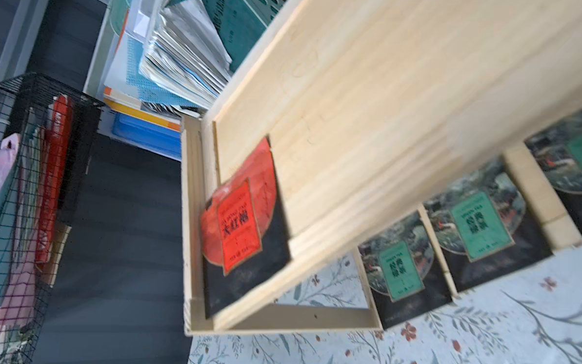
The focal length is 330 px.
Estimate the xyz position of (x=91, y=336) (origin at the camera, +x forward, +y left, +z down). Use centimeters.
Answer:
(58.3, 34.8, 25.5)

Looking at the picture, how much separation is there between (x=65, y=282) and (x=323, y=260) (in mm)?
583

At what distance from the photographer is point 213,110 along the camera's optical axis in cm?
30.0

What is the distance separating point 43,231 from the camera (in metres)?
0.429

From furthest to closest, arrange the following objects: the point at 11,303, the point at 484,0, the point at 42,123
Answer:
1. the point at 42,123
2. the point at 11,303
3. the point at 484,0

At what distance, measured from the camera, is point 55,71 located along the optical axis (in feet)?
1.894

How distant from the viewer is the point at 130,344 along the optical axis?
0.619 m

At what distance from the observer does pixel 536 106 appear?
103mm

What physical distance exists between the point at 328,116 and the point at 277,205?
0.056 meters

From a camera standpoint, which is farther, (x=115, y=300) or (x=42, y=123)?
(x=115, y=300)

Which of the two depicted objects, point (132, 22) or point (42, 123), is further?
point (42, 123)

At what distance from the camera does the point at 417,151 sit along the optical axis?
0.131 metres

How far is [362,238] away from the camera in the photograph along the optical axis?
0.483 feet

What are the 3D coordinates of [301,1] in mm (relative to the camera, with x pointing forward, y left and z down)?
(234, -8, -116)

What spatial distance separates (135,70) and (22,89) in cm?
23.2

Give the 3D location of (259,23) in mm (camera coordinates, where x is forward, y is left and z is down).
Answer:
(408, 37, -177)

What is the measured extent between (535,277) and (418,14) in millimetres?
233

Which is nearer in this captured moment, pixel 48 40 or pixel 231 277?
pixel 231 277

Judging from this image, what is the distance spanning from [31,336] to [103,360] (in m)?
0.208

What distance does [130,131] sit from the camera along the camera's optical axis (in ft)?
1.762

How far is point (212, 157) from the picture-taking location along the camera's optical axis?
27.8 centimetres

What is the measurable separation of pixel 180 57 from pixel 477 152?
0.979 feet

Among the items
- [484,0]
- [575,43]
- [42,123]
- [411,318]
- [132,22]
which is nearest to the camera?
[575,43]
